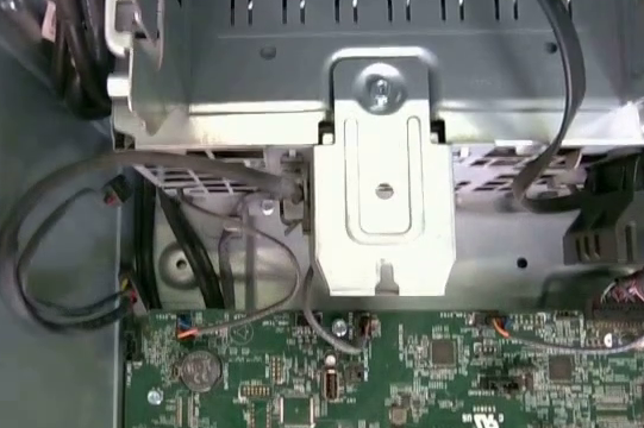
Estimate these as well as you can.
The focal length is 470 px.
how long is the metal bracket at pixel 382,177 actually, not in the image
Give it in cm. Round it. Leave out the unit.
7

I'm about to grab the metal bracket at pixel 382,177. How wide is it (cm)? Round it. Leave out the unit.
5

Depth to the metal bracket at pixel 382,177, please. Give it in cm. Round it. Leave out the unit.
16

